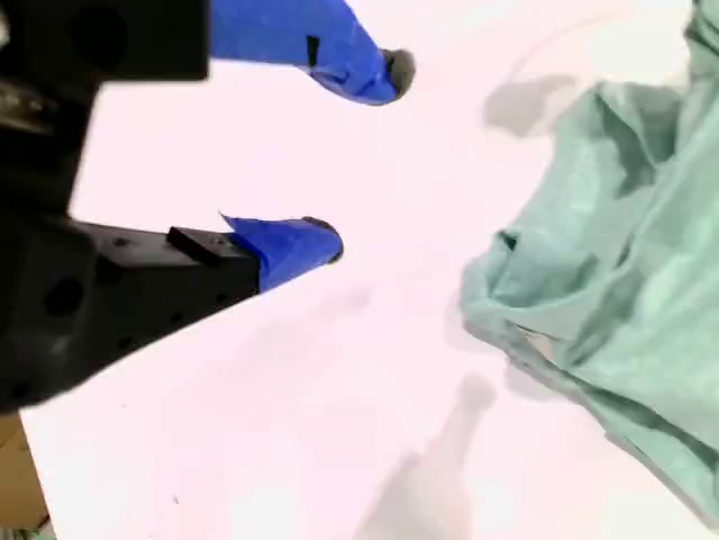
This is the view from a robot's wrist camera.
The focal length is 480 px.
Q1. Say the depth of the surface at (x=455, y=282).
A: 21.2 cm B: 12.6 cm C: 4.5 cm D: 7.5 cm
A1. A

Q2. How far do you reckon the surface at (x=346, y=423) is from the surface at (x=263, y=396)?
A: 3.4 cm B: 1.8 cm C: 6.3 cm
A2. C

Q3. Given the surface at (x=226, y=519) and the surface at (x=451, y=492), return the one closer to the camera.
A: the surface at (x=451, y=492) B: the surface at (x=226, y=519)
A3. A

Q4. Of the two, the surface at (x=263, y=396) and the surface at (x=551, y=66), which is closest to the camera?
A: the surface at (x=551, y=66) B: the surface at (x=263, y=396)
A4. A

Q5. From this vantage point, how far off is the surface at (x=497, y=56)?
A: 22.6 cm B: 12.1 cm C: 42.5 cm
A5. A

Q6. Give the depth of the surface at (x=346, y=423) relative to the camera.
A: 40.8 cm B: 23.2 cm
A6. B

